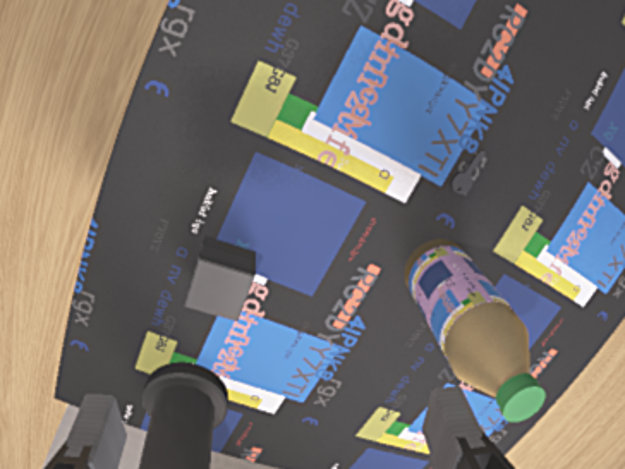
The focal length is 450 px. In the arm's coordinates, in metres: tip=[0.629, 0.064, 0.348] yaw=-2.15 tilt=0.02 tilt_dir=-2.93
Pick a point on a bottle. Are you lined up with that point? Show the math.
Bottle: pixel (474, 327)
Spot straight below the gripper: (263, 166)
Gap right in the image ≈ 0.136 m
Gap up in the image ≈ -0.072 m
Image right, in the arm's axes = (cos(yaw), sin(yaw)) = (cos(-2.15), sin(-2.15)) = (-0.547, -0.837)
Image up, in the arm's axes = (-sin(yaw), cos(yaw)) = (0.837, -0.547)
Move = gap right × image right + gap up × image up = 0.136 × (-0.547, -0.837) + (-0.072) × (0.837, -0.547) = (-0.135, -0.074) m
New position = tip + move = (0.629, 0.064) + (-0.135, -0.074) = (0.494, -0.010) m
Distance to move = √((-0.135)² + (-0.074)²) = 0.154 m
Lined up (within 0.02 m)? 0.154 ≥ 0.02, so no
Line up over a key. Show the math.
Key: pixel (466, 176)
Spot straight below the gripper: (263, 166)
Gap right in the image ≈ 0.169 m
Gap up in the image ≈ -0.005 m
Image right, in the arm's axes = (cos(yaw), sin(yaw)) = (cos(-2.15), sin(-2.15)) = (-0.547, -0.837)
Image up, in the arm's axes = (-sin(yaw), cos(yaw)) = (0.837, -0.547)
Move = gap right × image right + gap up × image up = 0.169 × (-0.547, -0.837) + (-0.005) × (0.837, -0.547) = (-0.097, -0.139) m
New position = tip + move = (0.629, 0.064) + (-0.097, -0.139) = (0.532, -0.075) m
Distance to move = √((-0.097)² + (-0.139)²) = 0.169 m
Lined up to begin with (within 0.02 m)? 0.169 ≥ 0.02, so no
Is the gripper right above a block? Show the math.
Block: pixel (222, 279)
Spot straight below the gripper: (263, 166)
Gap right in the image ≈ -0.034 m
Gap up in the image ≈ -0.075 m
Image right, in the arm's axes = (cos(yaw), sin(yaw)) = (cos(-2.15), sin(-2.15)) = (-0.547, -0.837)
Image up, in the arm's axes = (-sin(yaw), cos(yaw)) = (0.837, -0.547)
Move = gap right × image right + gap up × image up = -0.034 × (-0.547, -0.837) + (-0.075) × (0.837, -0.547) = (-0.044, 0.069) m
New position = tip + move = (0.629, 0.064) + (-0.044, 0.069) = (0.585, 0.133) m
Distance to move = √((-0.044)² + 0.069²) = 0.082 m
Lined up (within 0.02 m)? 0.082 ≥ 0.02, so no
